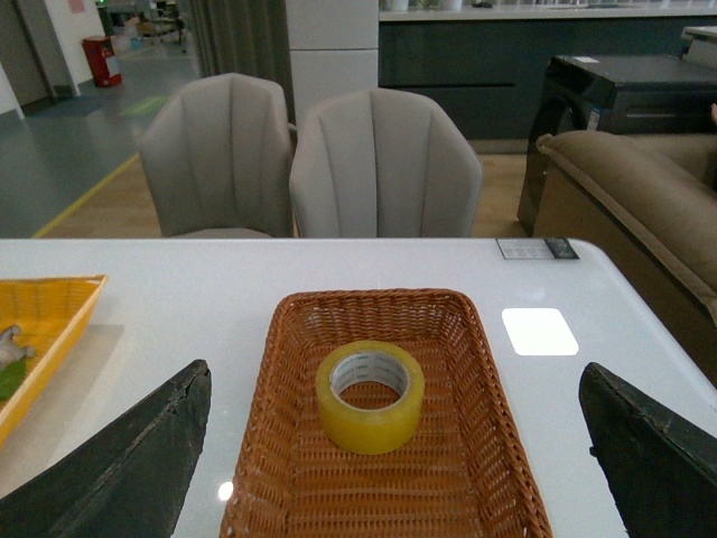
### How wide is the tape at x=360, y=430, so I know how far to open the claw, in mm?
104

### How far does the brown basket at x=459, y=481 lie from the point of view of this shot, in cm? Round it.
42

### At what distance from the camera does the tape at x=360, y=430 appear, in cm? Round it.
42

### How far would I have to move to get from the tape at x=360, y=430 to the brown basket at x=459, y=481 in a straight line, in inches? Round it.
4

